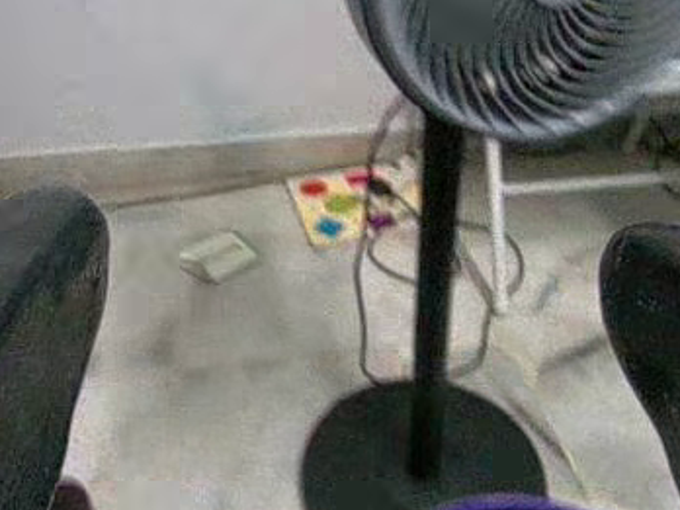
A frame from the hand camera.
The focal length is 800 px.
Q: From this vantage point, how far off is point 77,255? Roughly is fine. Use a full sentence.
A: The depth of point 77,255 is 8 cm.
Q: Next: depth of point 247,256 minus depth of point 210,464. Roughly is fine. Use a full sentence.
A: Point 247,256 sits deeper in the scene than point 210,464, by 29 cm.
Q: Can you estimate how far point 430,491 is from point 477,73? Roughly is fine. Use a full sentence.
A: The real-world distance between point 477,73 and point 430,491 is approximately 58 cm.
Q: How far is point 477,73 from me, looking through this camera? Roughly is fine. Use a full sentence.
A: The range from the camera to point 477,73 is 54 cm.
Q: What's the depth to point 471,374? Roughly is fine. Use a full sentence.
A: Point 471,374 sits 112 cm from the camera.
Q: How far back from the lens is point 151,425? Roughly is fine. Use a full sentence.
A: The estimated depth of point 151,425 from the camera is 104 cm.
